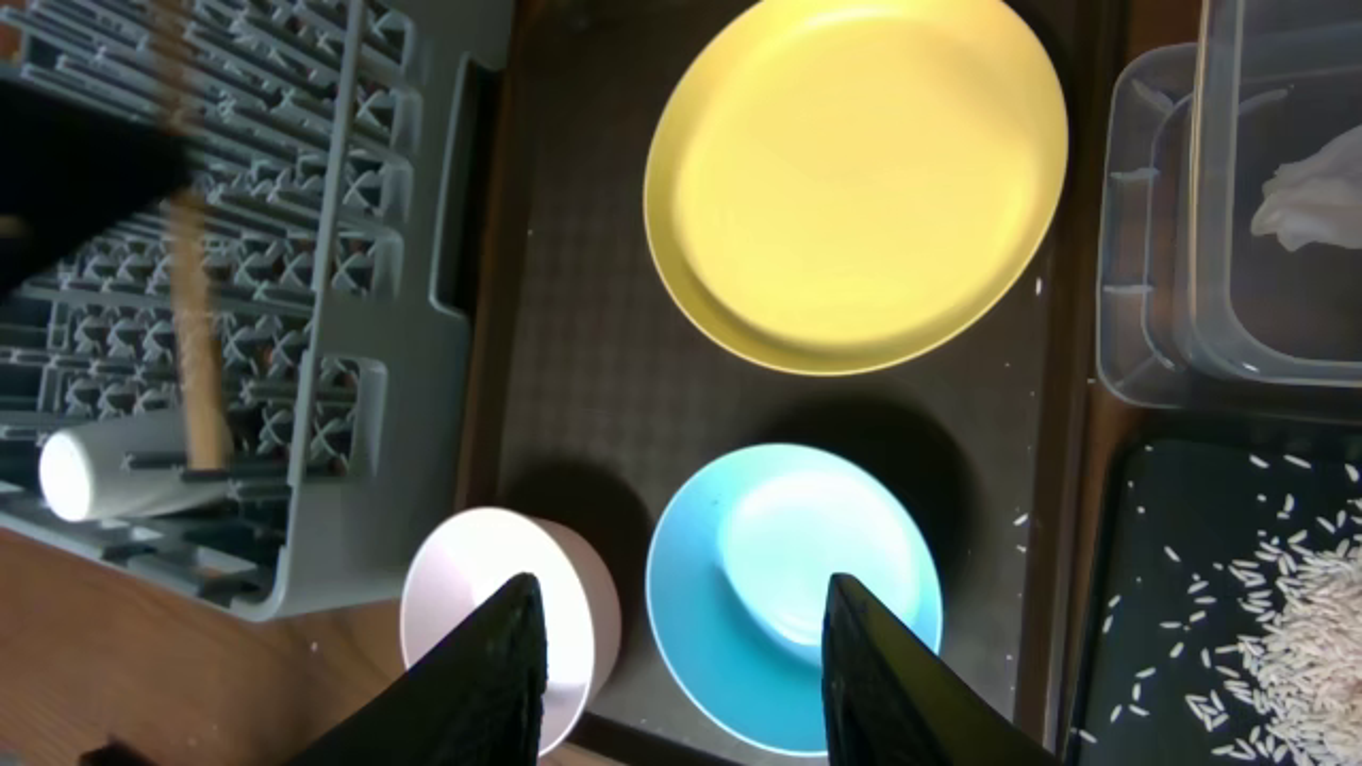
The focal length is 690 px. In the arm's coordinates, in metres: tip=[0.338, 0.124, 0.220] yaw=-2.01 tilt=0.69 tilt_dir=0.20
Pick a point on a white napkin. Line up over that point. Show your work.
White napkin: pixel (1311, 194)
Going straight down, the gripper lands at: (902, 519)
Offset right in the image: about 0.129 m
Offset up in the image: about 0.107 m
Image right, in the arm's axes = (cos(yaw), sin(yaw)) = (cos(-2.01), sin(-2.01)) = (-0.425, -0.905)
Image up, in the arm's axes = (-sin(yaw), cos(yaw)) = (0.905, -0.425)
Move = offset right * image right + offset up * image up = 0.129 * (-0.425, -0.905) + 0.107 * (0.905, -0.425) = (0.042, -0.162) m
New position = tip + move = (0.338, 0.124) + (0.042, -0.162) = (0.380, -0.038) m
Length of the move = sqrt(0.042^2 + (-0.162)^2) = 0.167 m
Already lined up (within 0.02 m)? 0.167 >= 0.02, so no
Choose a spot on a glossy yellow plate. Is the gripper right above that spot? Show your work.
Glossy yellow plate: pixel (858, 158)
Going straight down, the gripper lands at: (902, 519)
Offset right in the image: about -0.017 m
Offset up in the image: about 0.161 m
Image right, in the arm's axes = (cos(yaw), sin(yaw)) = (cos(-2.01), sin(-2.01)) = (-0.425, -0.905)
Image up, in the arm's axes = (-sin(yaw), cos(yaw)) = (0.905, -0.425)
Move = offset right * image right + offset up * image up = -0.017 * (-0.425, -0.905) + 0.161 * (0.905, -0.425) = (0.153, -0.053) m
New position = tip + move = (0.338, 0.124) + (0.153, -0.053) = (0.491, 0.071) m
Length of the move = sqrt(0.153^2 + (-0.053)^2) = 0.162 m
Lined up (within 0.02 m)? 0.162 >= 0.02, so no
